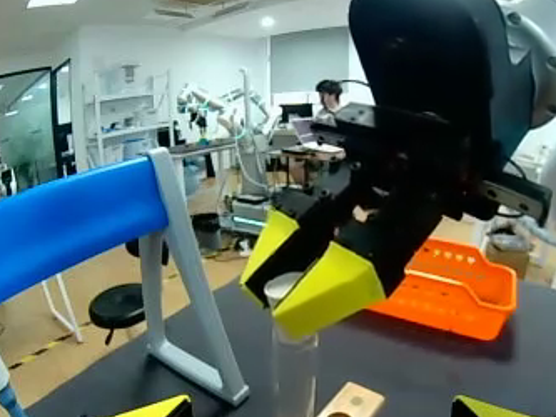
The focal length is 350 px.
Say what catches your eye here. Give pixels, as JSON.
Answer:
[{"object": "clear glass test tube", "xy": [294, 406]}]

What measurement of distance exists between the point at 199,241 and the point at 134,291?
1290 millimetres

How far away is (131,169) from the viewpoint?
29.8cm

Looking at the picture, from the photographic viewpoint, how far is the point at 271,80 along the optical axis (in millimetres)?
6365

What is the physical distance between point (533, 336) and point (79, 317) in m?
2.259

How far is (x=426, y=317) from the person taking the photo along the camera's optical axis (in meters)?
0.466

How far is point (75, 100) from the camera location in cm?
409.0

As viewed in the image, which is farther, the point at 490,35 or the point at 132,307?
the point at 132,307

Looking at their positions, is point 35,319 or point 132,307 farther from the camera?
point 35,319

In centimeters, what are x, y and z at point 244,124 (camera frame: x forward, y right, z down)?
(304.1, -29.8, -74.2)

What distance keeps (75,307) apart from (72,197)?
7.227 ft

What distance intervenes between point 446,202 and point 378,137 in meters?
0.047

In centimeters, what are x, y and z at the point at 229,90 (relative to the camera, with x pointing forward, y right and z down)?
(592.6, -86.5, -206.8)

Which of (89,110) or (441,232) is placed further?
(89,110)

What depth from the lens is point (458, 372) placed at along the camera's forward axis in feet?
1.200

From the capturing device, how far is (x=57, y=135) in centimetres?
481.2

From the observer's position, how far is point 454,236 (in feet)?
9.274

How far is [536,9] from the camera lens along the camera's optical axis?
14.9cm
